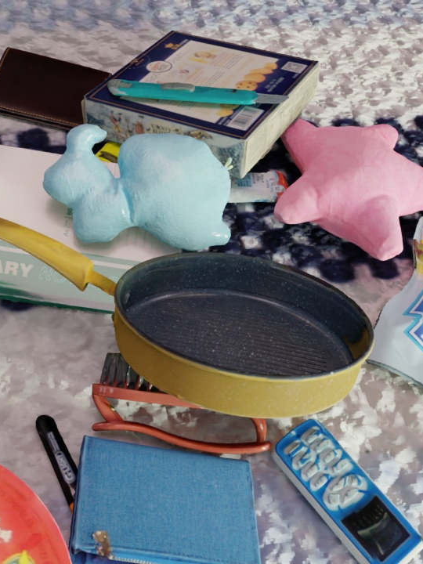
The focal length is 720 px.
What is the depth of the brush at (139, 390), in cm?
56.3
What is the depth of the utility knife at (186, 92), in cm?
68.7
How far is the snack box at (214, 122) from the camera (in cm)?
74.0
